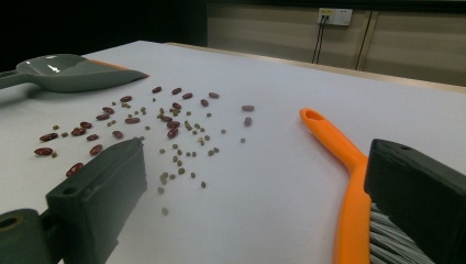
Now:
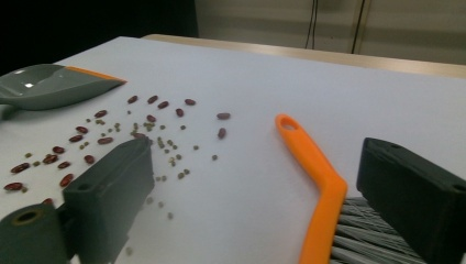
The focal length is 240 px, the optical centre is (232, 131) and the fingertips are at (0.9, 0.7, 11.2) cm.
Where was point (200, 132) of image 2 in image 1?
[226, 119]
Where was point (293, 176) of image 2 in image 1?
[321, 159]
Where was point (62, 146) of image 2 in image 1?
[89, 122]
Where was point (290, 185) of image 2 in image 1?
[319, 166]
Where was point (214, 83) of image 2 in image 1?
[236, 81]
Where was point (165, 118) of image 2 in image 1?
[190, 106]
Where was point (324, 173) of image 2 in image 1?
[352, 155]
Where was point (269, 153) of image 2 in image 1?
[296, 140]
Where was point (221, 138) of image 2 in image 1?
[247, 125]
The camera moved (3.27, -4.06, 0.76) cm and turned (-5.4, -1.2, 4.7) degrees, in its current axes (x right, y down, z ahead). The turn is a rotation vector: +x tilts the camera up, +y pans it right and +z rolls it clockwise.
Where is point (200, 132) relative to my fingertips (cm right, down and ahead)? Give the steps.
Same point in image 1: (226, 119)
Lens distortion: small
Corrected for the turn = (226, 119) rotated by (5.4, 1.2, -4.7) degrees = (229, 97)
Disparity in y = 97 - 132 = -35 px
Pixels from centre = 97 - 131 = -34 px
Depth = (focal length * move down - pixels from centre * move ahead) / disparity = (240 * (-4.06) - (-34) * 0.76) / (-35) = (-974.4 - (-25.84)) / (-35) = -948.56 / (-35) = 27.1 cm
Right of the camera = (x - centre x) * depth / focal length = (200 - 232) * 27.1 / 240 = -3.6 cm
Down from the camera = (y - centre y) * depth / focal length = (132 - 131) * 27.1 / 240 = 0.1 cm
From the fingertips = (right, down, depth) - fingertips = (-3.6, 0.1, 27.1) - (0.9, 0.7, 11.2) = (-4.5, -0.6, 15.9) cm
Would the fingertips close on that exact spot? no
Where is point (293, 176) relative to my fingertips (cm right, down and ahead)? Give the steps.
Same point in image 1: (321, 159)
Lens distortion: small
Corrected for the turn = (321, 159) rotated by (5.4, 1.2, -4.7) degrees = (327, 129)
Disparity in y = 129 - 176 = -47 px
Pixels from centre = 129 - 131 = -2 px
Depth = (focal length * move down - pixels from centre * move ahead) / disparity = (240 * (-4.06) - (-2) * 0.76) / (-47) = (-974.4 - (-1.52)) / (-47) = -972.88 / (-47) = 20.7 cm
Right of the camera = (x - centre x) * depth / focal length = (293 - 232) * 20.7 / 240 = 5.3 cm
Down from the camera = (y - centre y) * depth / focal length = (176 - 131) * 20.7 / 240 = 3.9 cm
From the fingertips = (right, down, depth) - fingertips = (5.3, 3.9, 20.7) - (0.9, 0.7, 11.2) = (4.4, 3.2, 9.5) cm
Would the fingertips close on that exact spot? no
